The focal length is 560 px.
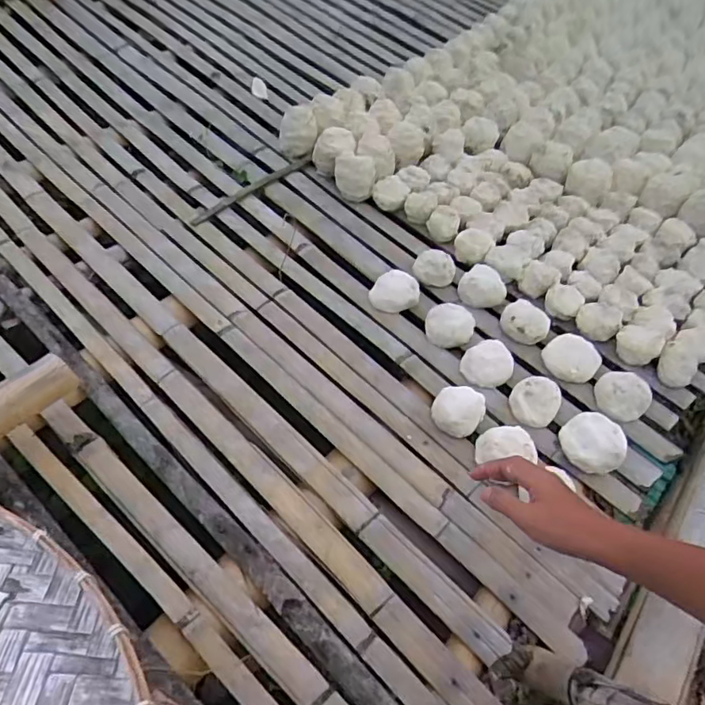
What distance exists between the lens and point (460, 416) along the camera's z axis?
804 mm

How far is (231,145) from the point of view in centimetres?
119.7

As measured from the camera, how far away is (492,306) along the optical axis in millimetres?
975

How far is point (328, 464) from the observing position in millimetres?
790

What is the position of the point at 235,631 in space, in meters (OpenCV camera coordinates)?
(-0.136, 0.325, 0.652)

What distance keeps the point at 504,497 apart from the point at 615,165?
2.815 feet

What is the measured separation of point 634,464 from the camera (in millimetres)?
801

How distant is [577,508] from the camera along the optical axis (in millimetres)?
554

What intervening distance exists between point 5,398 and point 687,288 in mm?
1064

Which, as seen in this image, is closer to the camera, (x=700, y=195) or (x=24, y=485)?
(x=24, y=485)

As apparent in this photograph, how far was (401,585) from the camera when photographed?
702 mm

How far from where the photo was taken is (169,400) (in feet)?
2.74

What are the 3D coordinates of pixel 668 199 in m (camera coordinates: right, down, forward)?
(0.622, -0.302, 1.103)

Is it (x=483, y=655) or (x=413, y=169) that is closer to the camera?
(x=483, y=655)

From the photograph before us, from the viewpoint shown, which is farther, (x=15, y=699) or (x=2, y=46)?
(x=2, y=46)

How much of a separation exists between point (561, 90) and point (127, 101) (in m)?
1.00

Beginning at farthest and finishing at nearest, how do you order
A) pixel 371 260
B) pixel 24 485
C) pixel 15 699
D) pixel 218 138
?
pixel 218 138 → pixel 371 260 → pixel 24 485 → pixel 15 699

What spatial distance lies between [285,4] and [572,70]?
787mm

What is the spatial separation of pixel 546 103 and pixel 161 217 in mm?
885

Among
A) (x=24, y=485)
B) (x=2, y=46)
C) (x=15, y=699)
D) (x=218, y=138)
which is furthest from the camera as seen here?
(x=2, y=46)

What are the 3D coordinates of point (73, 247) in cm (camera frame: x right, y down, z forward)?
(-50.3, -18.9, 101.0)

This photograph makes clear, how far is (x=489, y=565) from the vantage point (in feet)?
2.38

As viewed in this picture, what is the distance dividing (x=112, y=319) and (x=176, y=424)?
0.778ft
